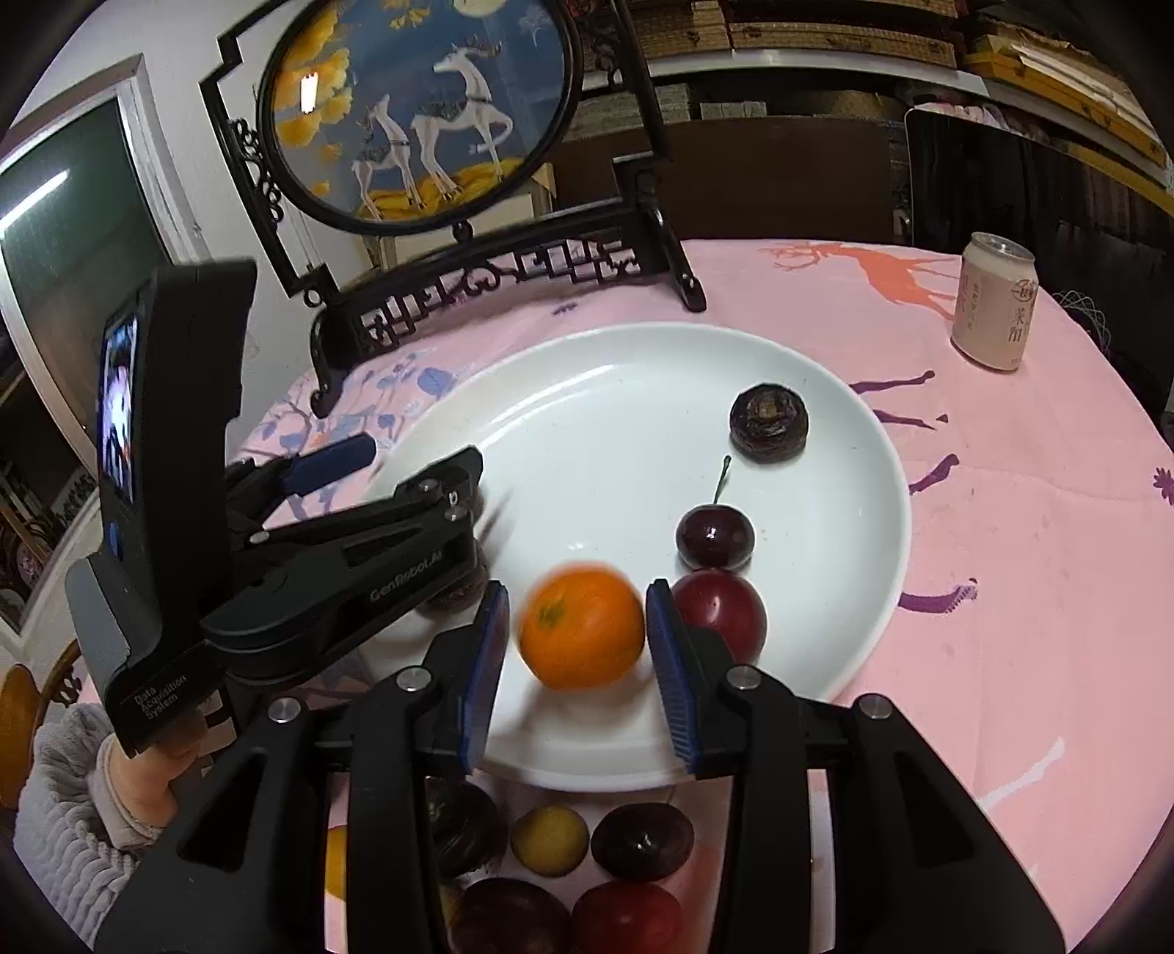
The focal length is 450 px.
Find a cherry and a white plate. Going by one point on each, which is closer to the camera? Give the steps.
Cherry: at (714, 538), depth ≈ 16.0 cm
White plate: at (624, 412), depth ≈ 26.3 cm
Depths: 16.0 < 26.3
Closer to the camera: cherry
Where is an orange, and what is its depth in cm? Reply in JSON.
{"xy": [582, 626], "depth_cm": 11.0}
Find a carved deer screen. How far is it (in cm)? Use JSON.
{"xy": [419, 111], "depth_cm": 28.0}
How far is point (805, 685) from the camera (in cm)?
11.5
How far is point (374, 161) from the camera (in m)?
0.304
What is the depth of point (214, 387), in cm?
7.5
